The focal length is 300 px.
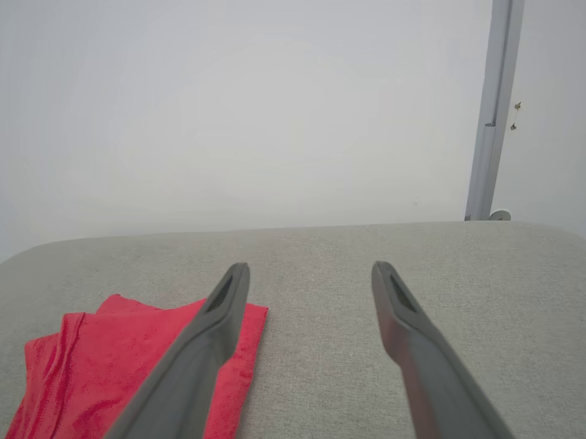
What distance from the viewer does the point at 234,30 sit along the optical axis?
51.6 centimetres

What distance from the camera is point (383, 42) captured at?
49.1 centimetres

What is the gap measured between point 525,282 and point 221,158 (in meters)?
0.557

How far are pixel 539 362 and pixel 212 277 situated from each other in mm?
367

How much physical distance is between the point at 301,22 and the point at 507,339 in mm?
524

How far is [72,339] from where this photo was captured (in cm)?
28.8

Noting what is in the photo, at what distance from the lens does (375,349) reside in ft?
0.919

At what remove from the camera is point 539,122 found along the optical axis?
56.6 centimetres

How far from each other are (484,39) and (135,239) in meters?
0.700

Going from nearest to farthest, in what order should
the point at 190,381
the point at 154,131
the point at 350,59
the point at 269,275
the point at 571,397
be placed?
the point at 190,381 < the point at 571,397 < the point at 269,275 < the point at 350,59 < the point at 154,131

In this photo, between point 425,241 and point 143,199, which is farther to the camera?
point 143,199

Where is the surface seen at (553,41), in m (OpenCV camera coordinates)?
(0.457, -0.314, 0.496)

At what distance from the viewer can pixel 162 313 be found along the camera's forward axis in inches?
12.10

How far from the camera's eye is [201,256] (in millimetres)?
476

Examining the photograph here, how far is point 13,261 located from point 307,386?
696mm

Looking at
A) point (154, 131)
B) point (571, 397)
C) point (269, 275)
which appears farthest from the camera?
point (154, 131)

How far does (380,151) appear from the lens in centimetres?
58.3

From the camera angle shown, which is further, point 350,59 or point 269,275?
point 350,59

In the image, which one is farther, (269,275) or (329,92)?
(329,92)

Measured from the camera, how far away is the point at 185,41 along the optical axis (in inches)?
21.15

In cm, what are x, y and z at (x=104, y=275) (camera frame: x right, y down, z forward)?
(-29.5, 8.8, 47.8)

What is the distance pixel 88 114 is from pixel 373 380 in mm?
729

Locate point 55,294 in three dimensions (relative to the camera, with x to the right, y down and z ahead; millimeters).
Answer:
(-356, 113, 455)
